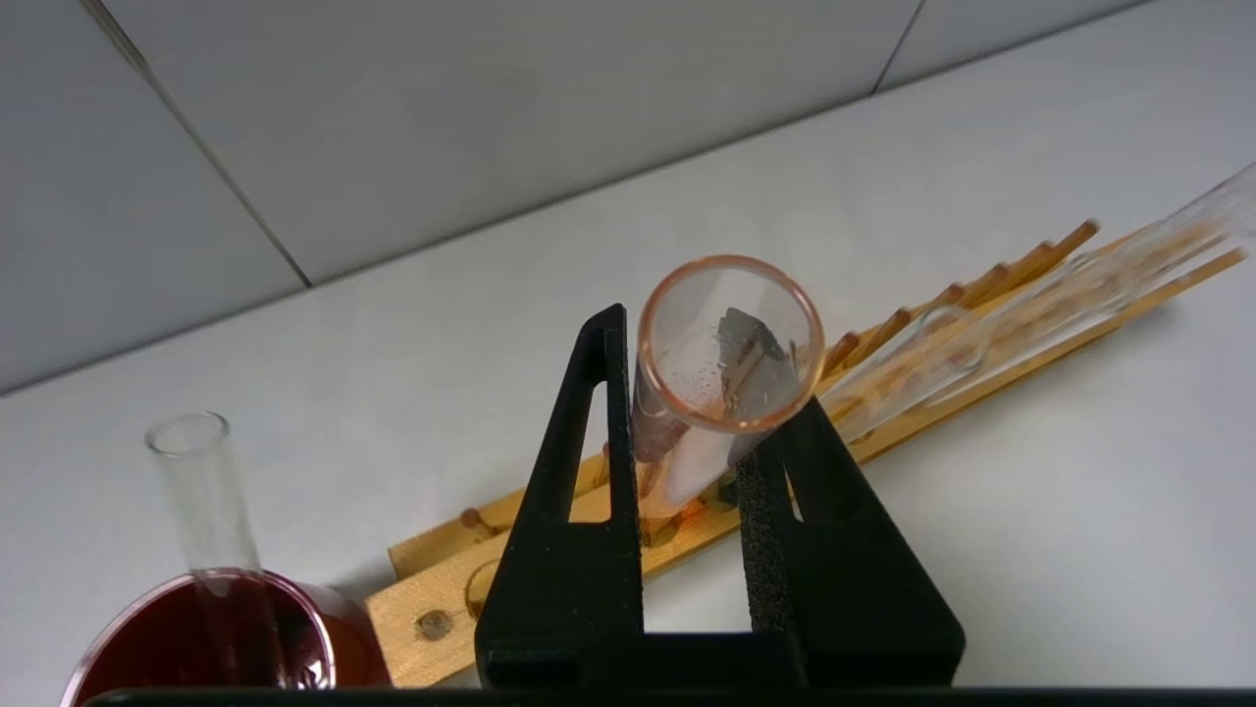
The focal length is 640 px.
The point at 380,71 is 12.3 cm above the table.
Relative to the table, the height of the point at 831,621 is 24.6 cm.
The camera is 31.9 cm above the table.
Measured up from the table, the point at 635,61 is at 9.0 cm.
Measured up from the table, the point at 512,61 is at 11.0 cm.
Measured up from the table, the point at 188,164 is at 10.5 cm.
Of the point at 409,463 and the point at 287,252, the point at 409,463 is lower.
